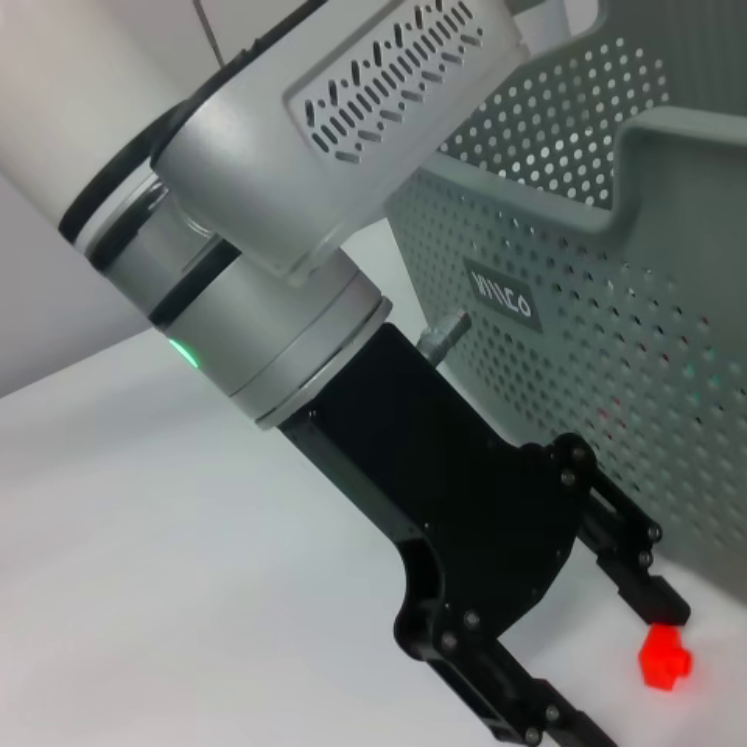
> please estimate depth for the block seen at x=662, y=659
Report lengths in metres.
0.319 m
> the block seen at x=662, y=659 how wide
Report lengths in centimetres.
1.7 cm
